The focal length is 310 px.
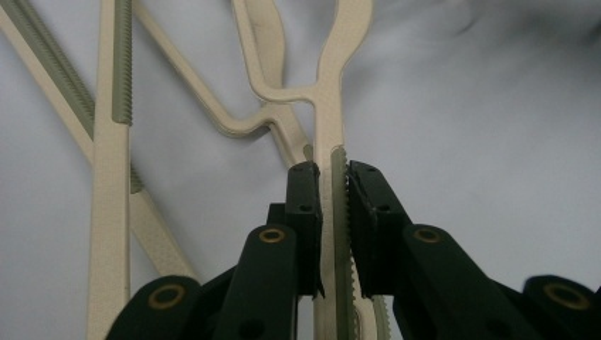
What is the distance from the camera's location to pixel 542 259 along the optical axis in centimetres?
15.3

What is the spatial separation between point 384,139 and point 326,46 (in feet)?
0.239

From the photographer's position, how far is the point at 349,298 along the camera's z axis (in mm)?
80

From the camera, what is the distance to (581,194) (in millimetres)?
167

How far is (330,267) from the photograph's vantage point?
8.2 centimetres

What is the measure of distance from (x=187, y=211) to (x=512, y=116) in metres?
0.188

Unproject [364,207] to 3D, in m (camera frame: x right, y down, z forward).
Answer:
(0.016, 0.009, 0.076)

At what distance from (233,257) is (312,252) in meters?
0.075

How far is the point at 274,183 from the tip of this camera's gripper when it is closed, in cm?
4.4

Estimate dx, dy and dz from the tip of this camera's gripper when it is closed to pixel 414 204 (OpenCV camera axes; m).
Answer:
(0.048, 0.011, 0.042)

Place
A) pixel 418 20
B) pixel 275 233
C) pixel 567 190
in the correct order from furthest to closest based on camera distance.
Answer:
1. pixel 418 20
2. pixel 567 190
3. pixel 275 233

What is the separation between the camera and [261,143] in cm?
15.7

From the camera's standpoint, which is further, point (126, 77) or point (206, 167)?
point (206, 167)

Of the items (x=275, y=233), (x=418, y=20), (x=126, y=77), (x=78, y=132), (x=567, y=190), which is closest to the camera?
(x=275, y=233)

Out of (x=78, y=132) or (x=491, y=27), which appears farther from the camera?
(x=491, y=27)

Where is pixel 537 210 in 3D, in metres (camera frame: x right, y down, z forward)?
(0.127, 0.022, 0.162)

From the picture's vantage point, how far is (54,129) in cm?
14.7

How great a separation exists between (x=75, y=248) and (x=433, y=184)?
0.171 metres

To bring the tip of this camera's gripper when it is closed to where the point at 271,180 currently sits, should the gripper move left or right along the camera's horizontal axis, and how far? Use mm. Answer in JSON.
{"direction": "left", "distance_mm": 24}

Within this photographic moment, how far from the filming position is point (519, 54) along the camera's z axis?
0.645 ft

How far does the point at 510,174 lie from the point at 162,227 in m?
0.181

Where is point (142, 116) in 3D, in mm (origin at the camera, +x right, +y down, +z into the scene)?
(-79, -27, 154)

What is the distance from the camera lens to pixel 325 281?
0.265 feet

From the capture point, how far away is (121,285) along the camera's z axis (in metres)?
0.081

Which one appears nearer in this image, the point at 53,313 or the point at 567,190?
the point at 53,313

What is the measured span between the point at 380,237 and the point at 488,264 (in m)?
0.111

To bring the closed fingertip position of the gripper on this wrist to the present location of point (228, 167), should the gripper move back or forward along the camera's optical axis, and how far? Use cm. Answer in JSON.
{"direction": "forward", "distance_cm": 3.8}
